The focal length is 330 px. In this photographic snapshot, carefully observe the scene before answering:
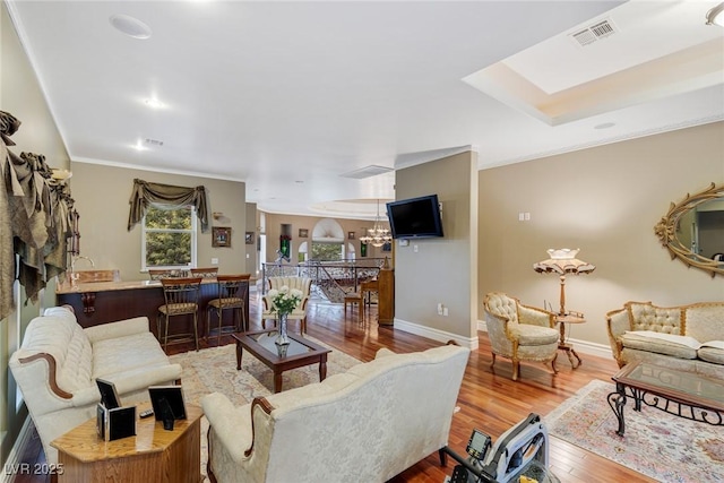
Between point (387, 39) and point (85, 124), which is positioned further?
point (85, 124)

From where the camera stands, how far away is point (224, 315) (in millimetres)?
5441

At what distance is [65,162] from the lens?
4.65m

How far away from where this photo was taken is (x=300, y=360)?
309 centimetres

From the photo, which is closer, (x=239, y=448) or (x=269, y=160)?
(x=239, y=448)

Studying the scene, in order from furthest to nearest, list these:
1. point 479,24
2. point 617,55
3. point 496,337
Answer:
point 496,337 → point 617,55 → point 479,24

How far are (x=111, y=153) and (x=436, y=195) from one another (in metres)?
5.03

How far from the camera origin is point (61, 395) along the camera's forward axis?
183cm

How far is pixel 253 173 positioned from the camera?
6395 mm

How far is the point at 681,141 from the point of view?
3822 mm

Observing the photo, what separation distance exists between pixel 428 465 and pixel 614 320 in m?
3.12

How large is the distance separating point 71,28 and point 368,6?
1971 mm

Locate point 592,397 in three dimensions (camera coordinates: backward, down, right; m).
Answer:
(-3.18, 1.52, 2.24)

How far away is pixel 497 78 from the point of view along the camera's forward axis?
316cm

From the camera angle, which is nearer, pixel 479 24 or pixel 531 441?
pixel 531 441

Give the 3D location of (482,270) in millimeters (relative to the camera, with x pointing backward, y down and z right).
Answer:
(-5723, 515, 2108)

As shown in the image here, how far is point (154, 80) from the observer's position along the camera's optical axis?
282 centimetres

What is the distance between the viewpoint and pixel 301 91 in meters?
3.00

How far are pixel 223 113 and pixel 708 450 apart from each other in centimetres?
506

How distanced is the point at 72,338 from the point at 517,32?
4.11 m

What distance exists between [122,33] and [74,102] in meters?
1.68

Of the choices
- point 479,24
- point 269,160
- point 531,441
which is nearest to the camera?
point 531,441

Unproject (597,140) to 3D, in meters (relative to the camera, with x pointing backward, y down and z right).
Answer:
(-4.36, -1.34, 3.15)
